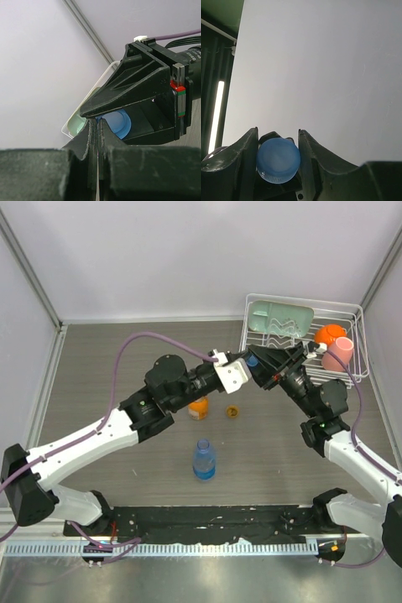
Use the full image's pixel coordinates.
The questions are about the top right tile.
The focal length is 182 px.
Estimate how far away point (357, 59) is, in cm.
75.2
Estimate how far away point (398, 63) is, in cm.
70.2
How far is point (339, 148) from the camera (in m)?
0.796
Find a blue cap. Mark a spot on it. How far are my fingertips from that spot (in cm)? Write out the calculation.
Where the fingertips would meet: at (278, 132), depth ≈ 14.9 cm
Blue cap: at (278, 161), depth ≈ 12.8 cm
Forward = object depth − fingertip depth = 12.8 − 14.9 = -2.1 cm
Right of the fingertips ≈ 0.0 cm
Down from the fingertips ≈ 1.7 cm
Straight-line distance = √(forward² + right² + down²) = √((-2.1)² + 0.0² + 1.7²) = 2.7 cm
